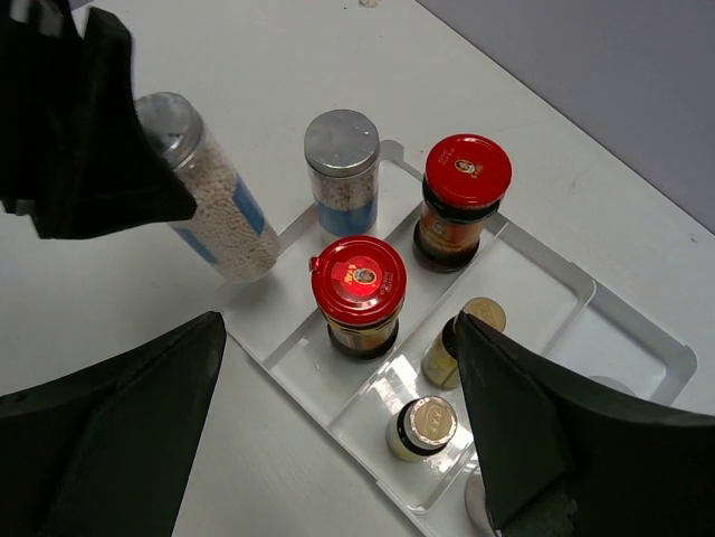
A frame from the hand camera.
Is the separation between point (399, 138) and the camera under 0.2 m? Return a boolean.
False

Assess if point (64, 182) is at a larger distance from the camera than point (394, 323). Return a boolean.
False

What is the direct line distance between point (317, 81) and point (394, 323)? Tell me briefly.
approx 0.346 m

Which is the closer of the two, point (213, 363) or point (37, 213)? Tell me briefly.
Going with point (213, 363).

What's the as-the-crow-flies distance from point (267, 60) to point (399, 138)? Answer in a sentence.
It's about 0.212 m.

